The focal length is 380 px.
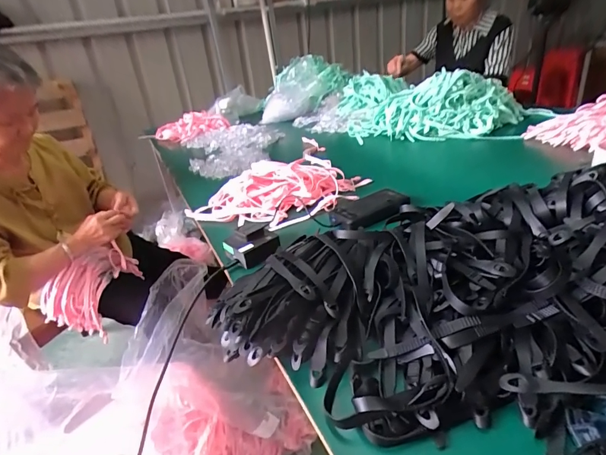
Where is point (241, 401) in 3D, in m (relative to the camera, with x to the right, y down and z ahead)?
(-0.163, 0.459, 1.004)

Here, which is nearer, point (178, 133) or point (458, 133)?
point (458, 133)

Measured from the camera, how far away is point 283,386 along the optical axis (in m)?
1.304

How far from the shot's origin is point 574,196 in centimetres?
51.5

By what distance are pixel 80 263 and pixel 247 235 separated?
2.269 feet

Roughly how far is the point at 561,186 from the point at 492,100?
2.435 ft

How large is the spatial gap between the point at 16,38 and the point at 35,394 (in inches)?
84.92

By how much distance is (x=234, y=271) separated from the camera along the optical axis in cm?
65.1

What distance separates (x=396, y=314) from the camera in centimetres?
45.0

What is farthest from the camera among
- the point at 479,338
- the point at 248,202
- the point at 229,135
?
the point at 229,135

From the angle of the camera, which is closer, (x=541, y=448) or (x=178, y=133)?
(x=541, y=448)

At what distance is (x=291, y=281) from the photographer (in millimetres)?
490

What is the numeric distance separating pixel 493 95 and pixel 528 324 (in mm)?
1011

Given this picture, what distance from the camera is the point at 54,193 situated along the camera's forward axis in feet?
4.024

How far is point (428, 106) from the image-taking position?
1174mm

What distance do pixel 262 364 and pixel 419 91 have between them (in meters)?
1.048

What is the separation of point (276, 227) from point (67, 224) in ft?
2.549

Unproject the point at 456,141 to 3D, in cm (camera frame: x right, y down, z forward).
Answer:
(45.1, -25.3, 111.8)

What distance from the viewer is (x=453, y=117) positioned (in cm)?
115.0

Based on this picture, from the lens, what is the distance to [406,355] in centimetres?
41.7

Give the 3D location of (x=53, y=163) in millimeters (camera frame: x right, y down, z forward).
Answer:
(-770, -199, 1171)

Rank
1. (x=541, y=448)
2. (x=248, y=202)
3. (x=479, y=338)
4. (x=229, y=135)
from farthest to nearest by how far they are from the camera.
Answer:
(x=229, y=135) → (x=248, y=202) → (x=479, y=338) → (x=541, y=448)

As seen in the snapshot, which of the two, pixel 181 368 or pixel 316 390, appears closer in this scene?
pixel 316 390
